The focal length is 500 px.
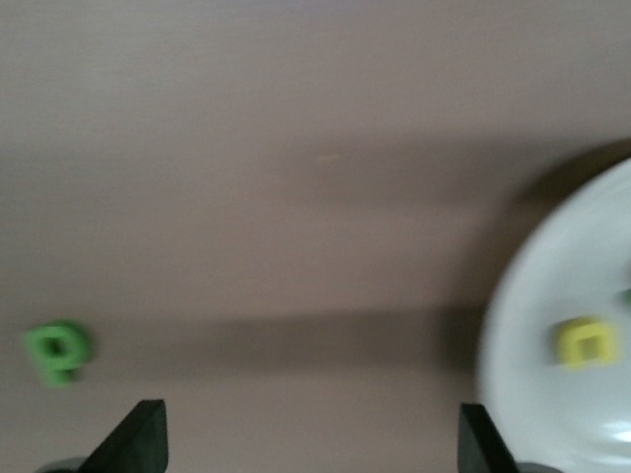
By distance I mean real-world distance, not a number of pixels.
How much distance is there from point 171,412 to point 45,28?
18.8cm

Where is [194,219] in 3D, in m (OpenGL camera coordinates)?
(-0.055, 0.008, -0.231)

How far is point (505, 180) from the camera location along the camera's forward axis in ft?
0.710

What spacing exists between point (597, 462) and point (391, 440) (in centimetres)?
10.7

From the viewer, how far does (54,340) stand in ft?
0.823

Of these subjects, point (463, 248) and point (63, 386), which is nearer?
point (463, 248)

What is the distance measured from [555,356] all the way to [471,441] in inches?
5.19

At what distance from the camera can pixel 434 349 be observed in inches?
9.53

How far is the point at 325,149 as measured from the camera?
0.219 meters

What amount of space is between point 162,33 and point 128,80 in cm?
2.4

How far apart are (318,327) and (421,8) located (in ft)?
0.493

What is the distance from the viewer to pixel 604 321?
228mm

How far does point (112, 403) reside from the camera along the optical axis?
0.262 metres

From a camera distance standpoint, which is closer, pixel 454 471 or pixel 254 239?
pixel 254 239

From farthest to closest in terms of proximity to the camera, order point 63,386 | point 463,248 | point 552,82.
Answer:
point 63,386 > point 463,248 > point 552,82

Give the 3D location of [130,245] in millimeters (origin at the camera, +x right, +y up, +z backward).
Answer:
(-86, -4, -237)

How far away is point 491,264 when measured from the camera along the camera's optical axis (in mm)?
228

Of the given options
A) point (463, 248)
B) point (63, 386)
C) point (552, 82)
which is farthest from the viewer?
point (63, 386)

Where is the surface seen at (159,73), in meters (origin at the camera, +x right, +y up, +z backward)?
(-0.066, 0.069, -0.214)

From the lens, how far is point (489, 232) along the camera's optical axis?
0.734 ft

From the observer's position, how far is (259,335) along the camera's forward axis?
0.246 meters

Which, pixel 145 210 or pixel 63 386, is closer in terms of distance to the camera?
pixel 145 210

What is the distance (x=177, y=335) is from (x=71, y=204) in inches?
3.08
